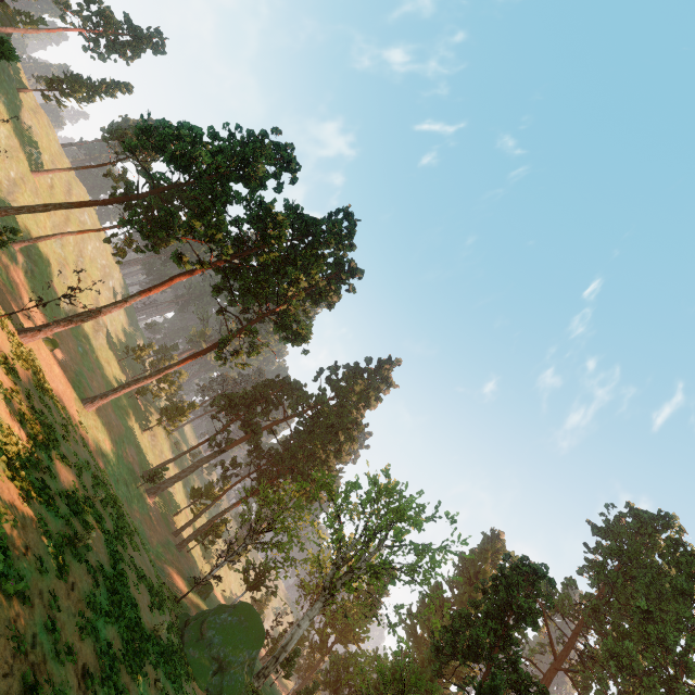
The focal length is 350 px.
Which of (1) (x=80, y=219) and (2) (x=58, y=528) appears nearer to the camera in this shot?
(2) (x=58, y=528)

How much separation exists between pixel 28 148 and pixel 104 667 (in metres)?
69.1

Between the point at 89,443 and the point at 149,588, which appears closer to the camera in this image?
the point at 149,588

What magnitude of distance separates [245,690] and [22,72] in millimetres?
95449

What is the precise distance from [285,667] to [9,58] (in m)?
60.2

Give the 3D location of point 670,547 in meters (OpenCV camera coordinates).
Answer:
(41.78, 25.91, 44.94)

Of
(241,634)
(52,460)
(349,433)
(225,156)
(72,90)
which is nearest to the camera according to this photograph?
(52,460)

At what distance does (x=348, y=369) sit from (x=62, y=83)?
2515 inches

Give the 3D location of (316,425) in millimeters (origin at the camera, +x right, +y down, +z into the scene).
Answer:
(-4662, 11696, 52344)

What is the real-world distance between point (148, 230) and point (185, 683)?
33218mm

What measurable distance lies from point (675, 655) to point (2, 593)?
56200 mm

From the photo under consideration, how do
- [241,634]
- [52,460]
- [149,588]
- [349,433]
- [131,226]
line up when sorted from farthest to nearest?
[349,433] > [131,226] > [241,634] > [149,588] > [52,460]

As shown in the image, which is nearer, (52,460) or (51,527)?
(51,527)

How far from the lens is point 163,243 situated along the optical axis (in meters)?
44.4

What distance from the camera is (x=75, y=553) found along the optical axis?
47.2ft

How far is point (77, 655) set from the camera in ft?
36.9

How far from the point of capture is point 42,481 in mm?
15242

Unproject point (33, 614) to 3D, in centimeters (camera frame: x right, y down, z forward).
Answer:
(-904, 767, 999)

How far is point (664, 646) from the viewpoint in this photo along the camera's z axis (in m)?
36.2

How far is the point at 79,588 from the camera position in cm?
1354

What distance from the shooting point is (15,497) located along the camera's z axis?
1246 cm

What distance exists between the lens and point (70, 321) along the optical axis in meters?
28.6

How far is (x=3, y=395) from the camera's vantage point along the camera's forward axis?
16.6 meters
